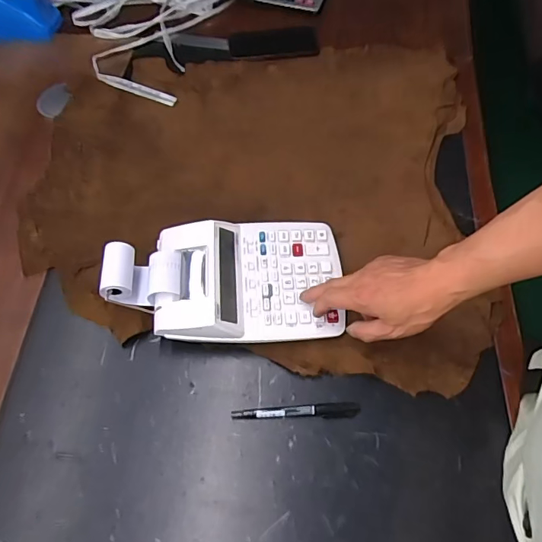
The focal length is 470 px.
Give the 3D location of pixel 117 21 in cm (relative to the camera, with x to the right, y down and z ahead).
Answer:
(-30.8, -50.0, 94.5)

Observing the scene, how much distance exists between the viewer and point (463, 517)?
472 mm

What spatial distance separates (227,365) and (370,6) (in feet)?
2.58

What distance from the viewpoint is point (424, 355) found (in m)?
0.55

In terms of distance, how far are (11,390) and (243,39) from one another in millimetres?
725

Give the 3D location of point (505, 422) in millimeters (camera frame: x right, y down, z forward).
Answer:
(256, 165, 515)

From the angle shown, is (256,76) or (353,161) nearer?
(353,161)

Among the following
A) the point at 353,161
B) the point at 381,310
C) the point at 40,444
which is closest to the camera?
the point at 381,310

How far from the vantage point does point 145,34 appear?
35.39 inches

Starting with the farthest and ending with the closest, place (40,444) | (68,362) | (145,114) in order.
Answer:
(145,114) > (68,362) > (40,444)

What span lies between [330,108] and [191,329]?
1.505 feet

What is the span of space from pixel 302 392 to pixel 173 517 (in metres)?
0.19

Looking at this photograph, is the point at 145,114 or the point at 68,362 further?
the point at 145,114

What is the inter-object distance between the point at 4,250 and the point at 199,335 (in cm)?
32.8

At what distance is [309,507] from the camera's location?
481mm

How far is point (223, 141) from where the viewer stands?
0.75 m

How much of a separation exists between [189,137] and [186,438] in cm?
46.4

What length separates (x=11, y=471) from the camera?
0.51m

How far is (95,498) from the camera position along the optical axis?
491 millimetres

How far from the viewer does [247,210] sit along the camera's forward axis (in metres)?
0.67

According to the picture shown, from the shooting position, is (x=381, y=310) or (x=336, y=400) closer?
(x=381, y=310)

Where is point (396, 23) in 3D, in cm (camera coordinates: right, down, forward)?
(24.4, -47.8, 91.2)

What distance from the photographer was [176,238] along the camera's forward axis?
586 millimetres
